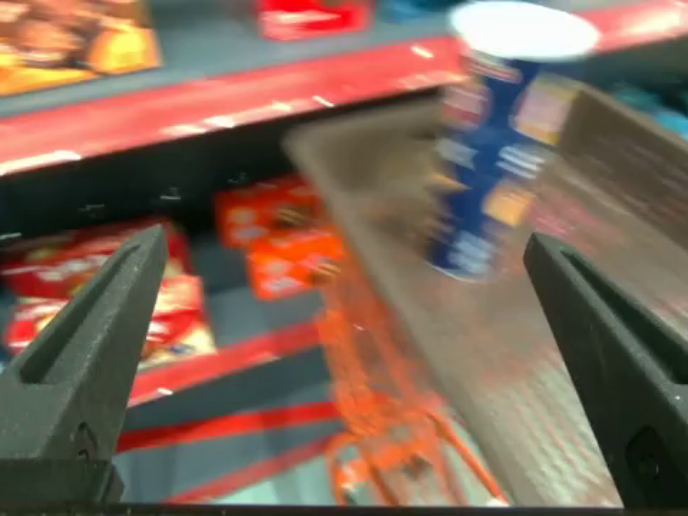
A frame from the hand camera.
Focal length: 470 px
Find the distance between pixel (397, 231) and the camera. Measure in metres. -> 0.462
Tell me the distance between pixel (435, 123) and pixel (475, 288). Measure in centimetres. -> 18.0
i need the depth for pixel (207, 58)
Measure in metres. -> 0.390
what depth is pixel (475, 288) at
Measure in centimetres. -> 43.0
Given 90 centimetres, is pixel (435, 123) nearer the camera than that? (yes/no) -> yes
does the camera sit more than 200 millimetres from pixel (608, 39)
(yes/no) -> yes
